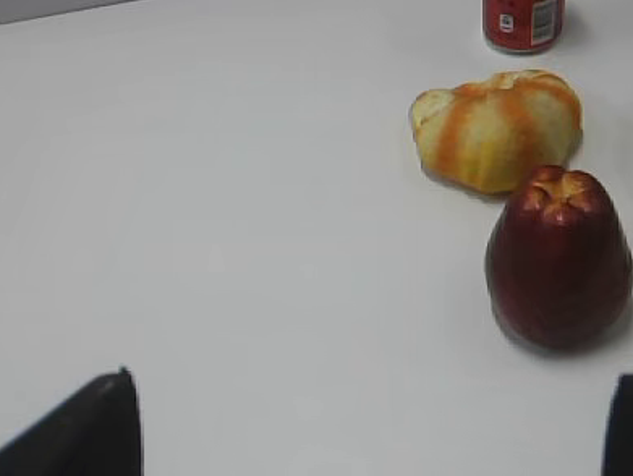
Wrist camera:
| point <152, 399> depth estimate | 39.8 cm |
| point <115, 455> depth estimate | 11.1 cm |
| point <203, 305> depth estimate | 43.4 cm |
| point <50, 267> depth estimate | 47.2 cm |
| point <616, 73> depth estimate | 51.4 cm |
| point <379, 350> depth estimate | 39.5 cm |
